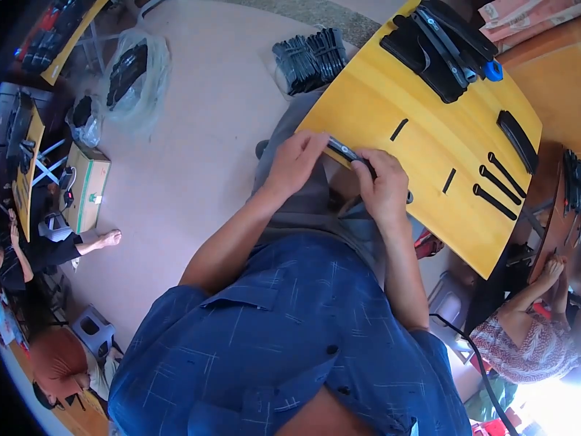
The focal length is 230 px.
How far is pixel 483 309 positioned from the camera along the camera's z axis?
0.582m

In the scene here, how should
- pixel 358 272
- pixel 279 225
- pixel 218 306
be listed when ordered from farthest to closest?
pixel 279 225
pixel 358 272
pixel 218 306

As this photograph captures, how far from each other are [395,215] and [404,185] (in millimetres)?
50

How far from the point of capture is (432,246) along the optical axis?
2.869 ft

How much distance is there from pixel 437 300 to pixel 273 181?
107.3 cm

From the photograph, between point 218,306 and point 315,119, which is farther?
point 315,119

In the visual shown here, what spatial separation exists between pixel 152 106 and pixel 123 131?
0.632ft

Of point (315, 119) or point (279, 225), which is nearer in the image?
point (315, 119)

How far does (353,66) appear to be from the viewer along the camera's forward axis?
35.1cm

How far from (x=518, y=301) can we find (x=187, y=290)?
2.910 feet

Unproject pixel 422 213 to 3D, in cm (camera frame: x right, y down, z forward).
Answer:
(26.1, -0.9, 39.2)

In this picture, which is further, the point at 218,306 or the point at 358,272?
the point at 358,272

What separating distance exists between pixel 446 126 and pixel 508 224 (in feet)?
1.046

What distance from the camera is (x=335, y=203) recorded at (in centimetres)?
89.2

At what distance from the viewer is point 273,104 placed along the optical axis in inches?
31.97

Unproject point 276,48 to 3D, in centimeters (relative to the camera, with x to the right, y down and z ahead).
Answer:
(-7.6, -65.1, 68.2)

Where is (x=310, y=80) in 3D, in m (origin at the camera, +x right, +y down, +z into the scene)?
(0.063, -0.527, 0.740)

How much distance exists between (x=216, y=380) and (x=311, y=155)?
31.3 cm

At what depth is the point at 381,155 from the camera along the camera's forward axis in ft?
1.057

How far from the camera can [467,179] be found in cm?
37.3

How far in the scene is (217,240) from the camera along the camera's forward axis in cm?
34.8

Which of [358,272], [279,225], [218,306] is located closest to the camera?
[218,306]

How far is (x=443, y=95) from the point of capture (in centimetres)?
33.6
